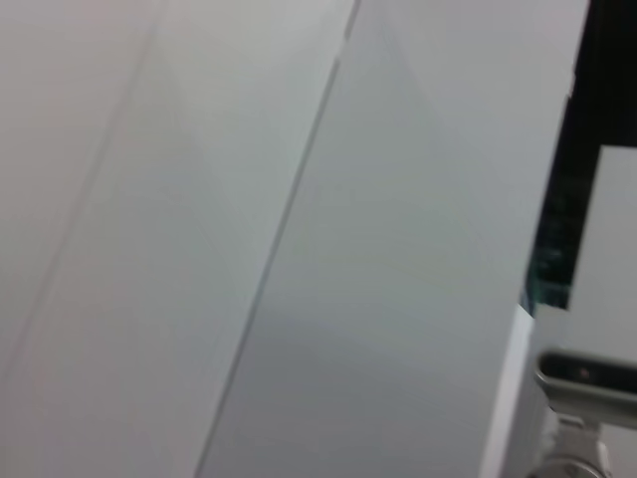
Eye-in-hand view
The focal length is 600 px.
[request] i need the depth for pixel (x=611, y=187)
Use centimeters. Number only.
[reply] 153.2
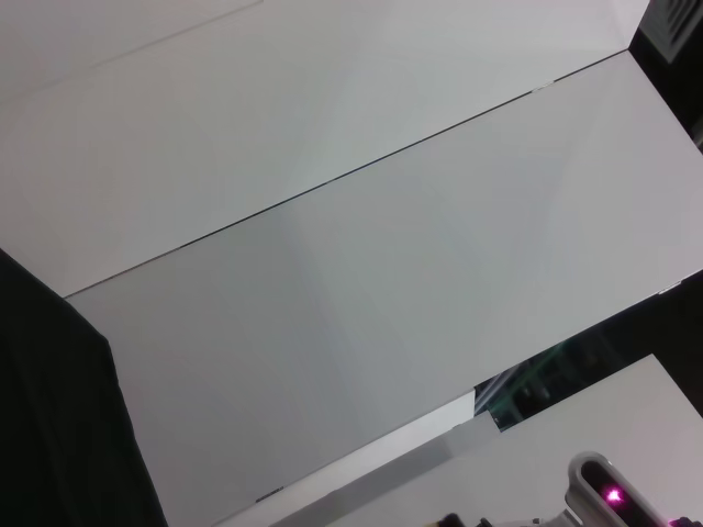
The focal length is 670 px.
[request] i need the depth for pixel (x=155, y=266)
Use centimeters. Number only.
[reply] 101.1
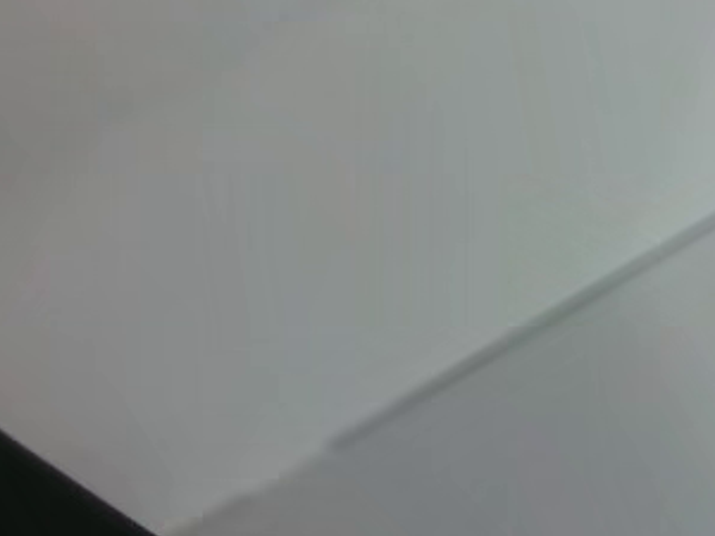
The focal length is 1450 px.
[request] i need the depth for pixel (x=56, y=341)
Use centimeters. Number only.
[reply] 78.8
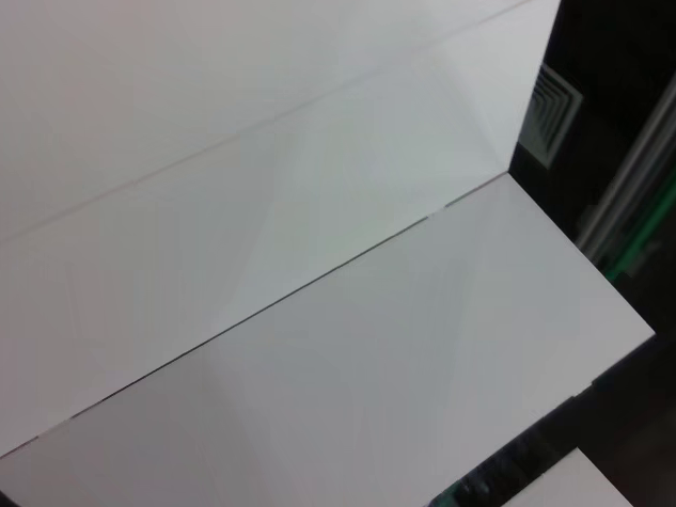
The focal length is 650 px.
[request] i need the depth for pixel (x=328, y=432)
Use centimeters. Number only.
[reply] 99.8
